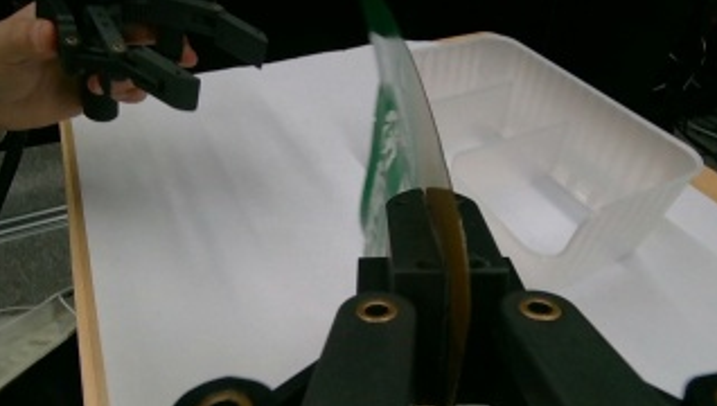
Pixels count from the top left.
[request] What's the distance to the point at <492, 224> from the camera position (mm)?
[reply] 342 mm.
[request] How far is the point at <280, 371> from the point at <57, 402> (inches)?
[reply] 7 in.
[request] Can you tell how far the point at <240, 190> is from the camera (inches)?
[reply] 17 in.
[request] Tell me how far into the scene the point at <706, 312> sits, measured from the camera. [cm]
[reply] 34 cm.
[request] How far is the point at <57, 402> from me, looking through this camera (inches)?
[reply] 14 in.
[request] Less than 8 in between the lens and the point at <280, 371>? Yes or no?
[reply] No.
